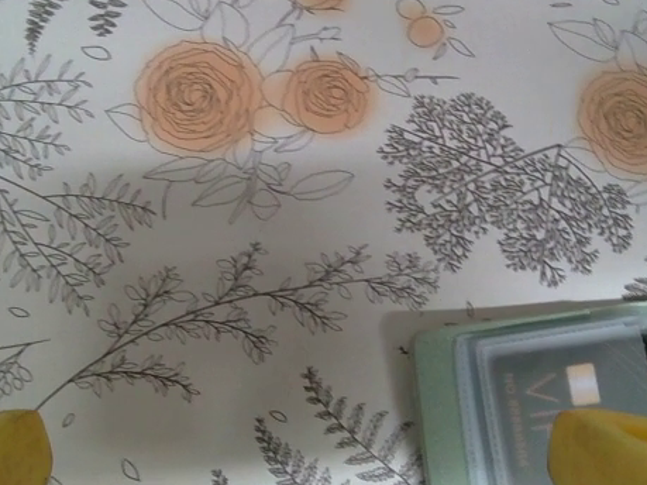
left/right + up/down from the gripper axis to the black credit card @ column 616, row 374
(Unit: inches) Right by 3.4 in and down by 1.3 in.
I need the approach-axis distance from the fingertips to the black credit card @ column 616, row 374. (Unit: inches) Roughly 2.1 in.
